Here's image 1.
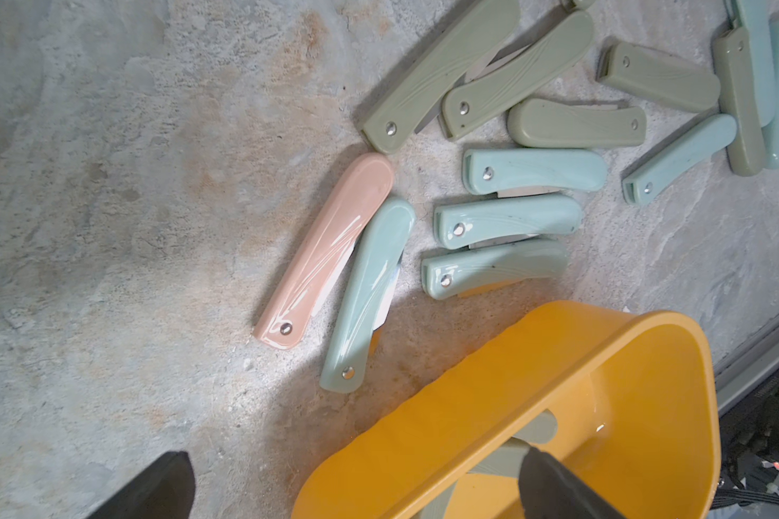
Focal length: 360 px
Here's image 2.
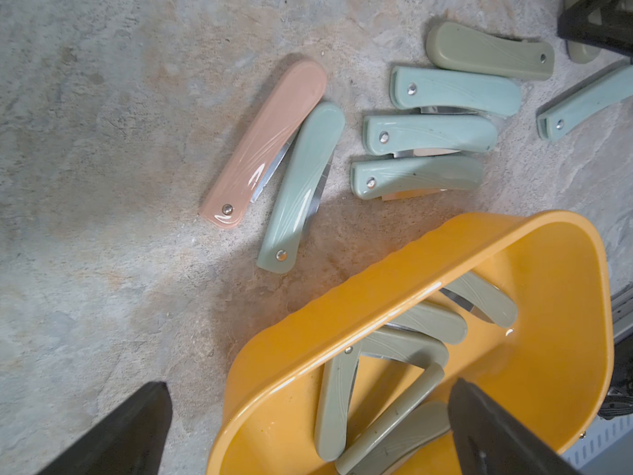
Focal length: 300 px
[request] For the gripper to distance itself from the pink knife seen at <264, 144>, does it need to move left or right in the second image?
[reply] Right.
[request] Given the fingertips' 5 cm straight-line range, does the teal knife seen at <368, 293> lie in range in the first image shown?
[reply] No.
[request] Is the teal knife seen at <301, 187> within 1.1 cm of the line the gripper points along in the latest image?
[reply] No.
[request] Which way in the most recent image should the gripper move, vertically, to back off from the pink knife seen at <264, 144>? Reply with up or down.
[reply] Down.
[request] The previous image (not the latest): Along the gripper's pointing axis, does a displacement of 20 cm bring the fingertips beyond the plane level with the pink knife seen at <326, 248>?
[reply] Yes.
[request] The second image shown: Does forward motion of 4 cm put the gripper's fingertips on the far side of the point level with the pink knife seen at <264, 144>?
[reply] No.
